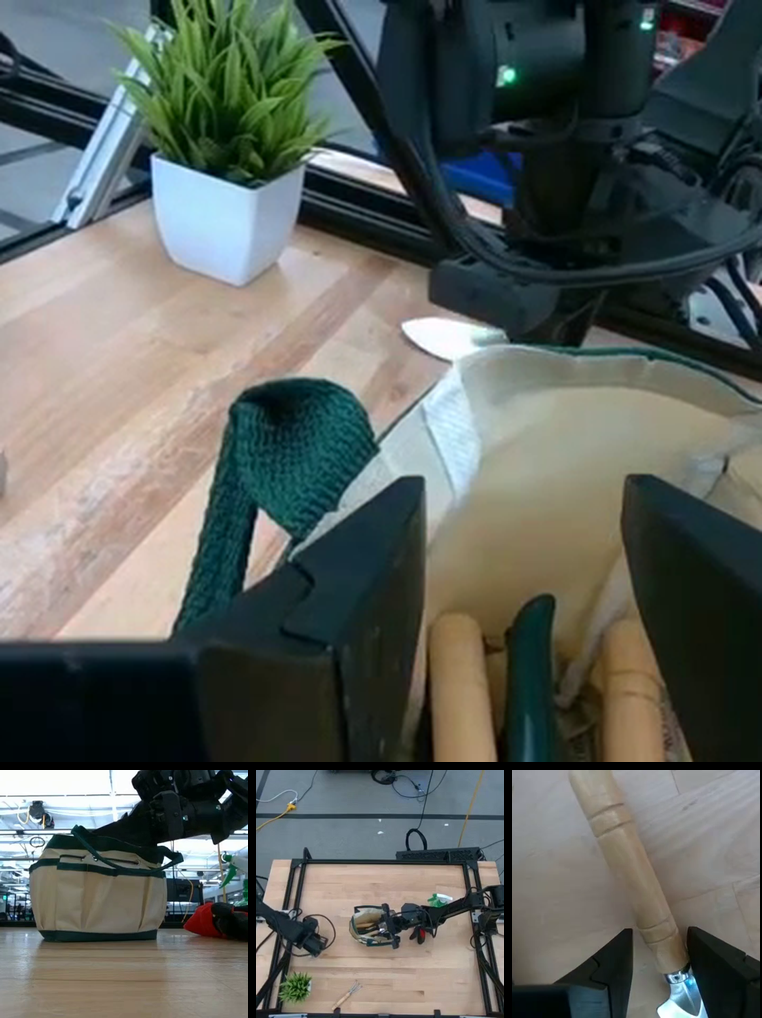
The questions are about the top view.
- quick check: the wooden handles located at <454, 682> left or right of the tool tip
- left
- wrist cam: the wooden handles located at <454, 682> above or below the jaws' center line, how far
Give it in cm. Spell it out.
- nine centimetres down
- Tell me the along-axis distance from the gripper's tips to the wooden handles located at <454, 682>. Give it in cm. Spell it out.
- six centimetres
